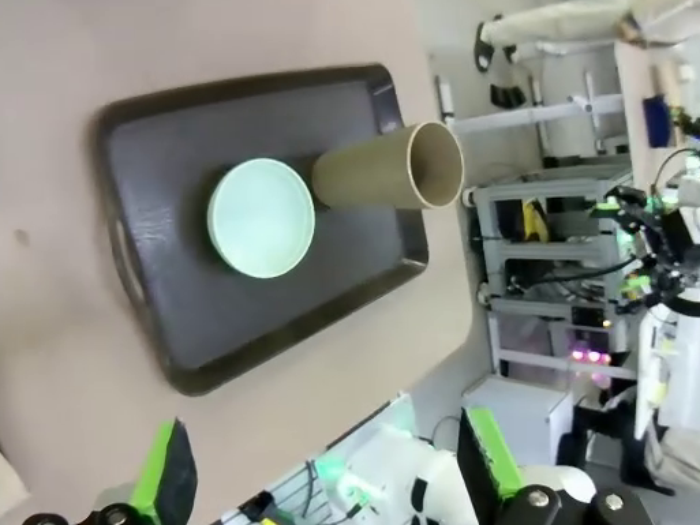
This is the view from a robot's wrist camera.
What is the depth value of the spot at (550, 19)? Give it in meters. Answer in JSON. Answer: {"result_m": 2.031}
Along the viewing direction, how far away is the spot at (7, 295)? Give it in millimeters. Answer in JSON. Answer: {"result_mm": 356}
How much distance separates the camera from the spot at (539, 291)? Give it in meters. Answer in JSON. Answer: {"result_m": 2.215}
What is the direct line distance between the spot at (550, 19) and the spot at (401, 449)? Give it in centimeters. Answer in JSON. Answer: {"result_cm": 211.2}
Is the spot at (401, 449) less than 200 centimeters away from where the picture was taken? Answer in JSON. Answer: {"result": true}
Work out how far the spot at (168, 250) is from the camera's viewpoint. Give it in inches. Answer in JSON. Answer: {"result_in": 17.9}
